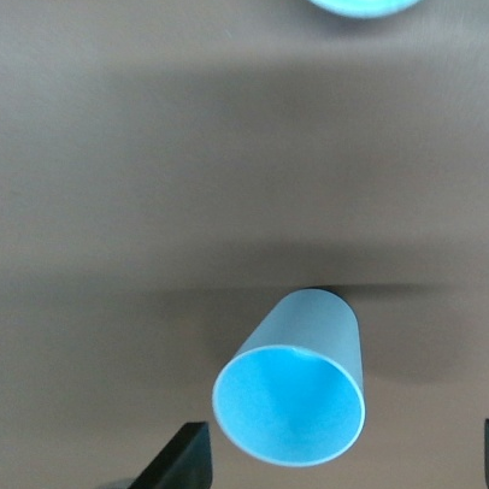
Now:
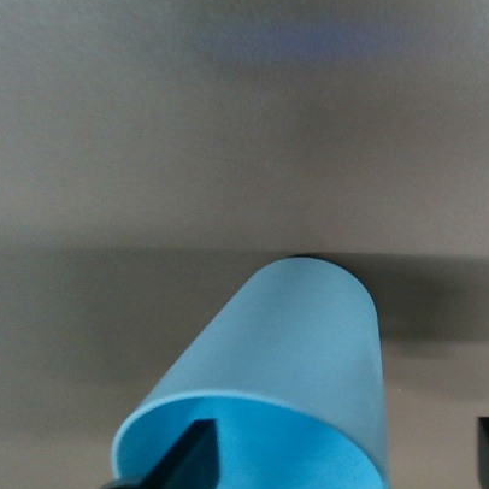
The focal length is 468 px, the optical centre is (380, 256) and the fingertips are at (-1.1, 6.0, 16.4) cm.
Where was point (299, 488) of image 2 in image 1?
[314, 425]
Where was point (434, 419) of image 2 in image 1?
[400, 399]
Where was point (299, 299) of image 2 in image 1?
[311, 309]
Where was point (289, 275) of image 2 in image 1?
[303, 298]
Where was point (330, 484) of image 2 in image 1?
[332, 420]
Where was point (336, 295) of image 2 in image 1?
[334, 308]
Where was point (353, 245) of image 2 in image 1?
[346, 278]
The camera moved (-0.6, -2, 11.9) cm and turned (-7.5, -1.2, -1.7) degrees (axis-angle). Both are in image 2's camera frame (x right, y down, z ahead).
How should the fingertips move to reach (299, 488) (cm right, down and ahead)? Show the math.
Match in image 1: (314, 425)
Lens distortion: small
Corrected for the turn = (314, 425) rotated by (7.5, 1.2, 1.7) degrees = (322, 356)
Shift in y = 356 - 488 = -132 px
Pixels from centre = 356 - 256 = 100 px
Depth = (focal length * move down - pixels from centre * move ahead) / shift = (468 * (-2) - 100 * 11.9) / (-132) = (-936 - 1190) / (-132) = -2126 / (-132) = 16.1 cm
Right of the camera = (x - centre x) * depth / focal length = (299 - 380) * 16.1 / 468 = -2.8 cm
Down from the camera = (y - centre y) * depth / focal length = (488 - 256) * 16.1 / 468 = 8.0 cm
From the fingertips = (right, down, depth) - fingertips = (-2.8, 8.0, 16.1) - (-1.1, 6.0, 16.4) = (-1.7, 2.0, -0.3) cm
Is that point where the fingertips would close? no
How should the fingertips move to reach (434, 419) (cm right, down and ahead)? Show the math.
Match in image 1: (400, 399)
Lens distortion: small
Corrected for the turn = (400, 399) rotated by (7.5, 1.2, 1.7) degrees = (406, 335)
Shift in y = 335 - 419 = -84 px
Pixels from centre = 335 - 256 = 79 px
Depth = (focal length * move down - pixels from centre * move ahead) / shift = (468 * (-2) - 79 * 11.9) / (-84) = (-936 - 940.1) / (-84) = -1876.1 / (-84) = 22.3 cm
Right of the camera = (x - centre x) * depth / focal length = (434 - 380) * 22.3 / 468 = 2.6 cm
Down from the camera = (y - centre y) * depth / focal length = (419 - 256) * 22.3 / 468 = 7.8 cm
From the fingertips = (right, down, depth) - fingertips = (2.6, 7.8, 22.3) - (-1.1, 6.0, 16.4) = (3.7, 1.8, 5.9) cm
Is that point where the fingertips would close? no
